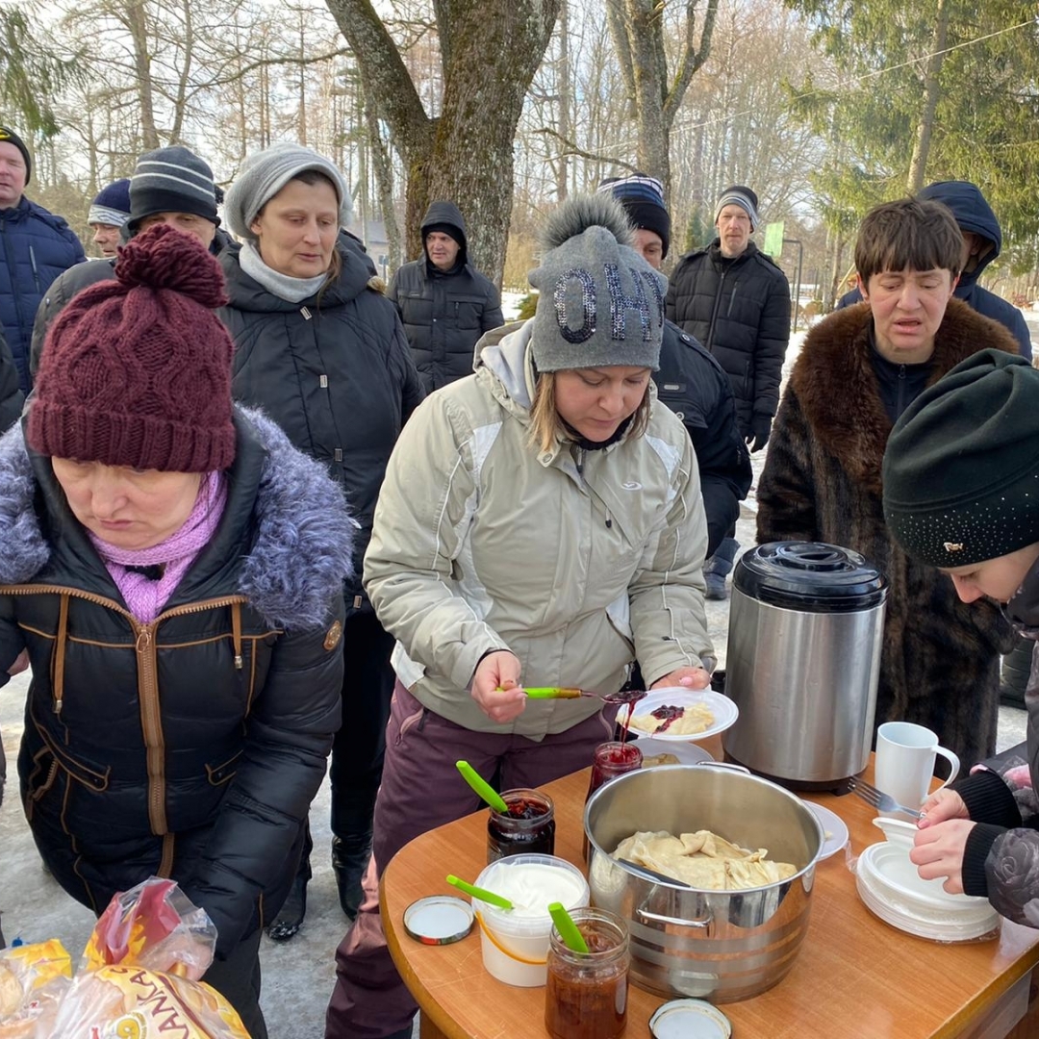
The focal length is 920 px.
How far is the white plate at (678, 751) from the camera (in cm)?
188.6
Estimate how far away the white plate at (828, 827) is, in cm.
161.3
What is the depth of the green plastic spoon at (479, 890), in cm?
124.4
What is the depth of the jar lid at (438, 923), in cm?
137.0
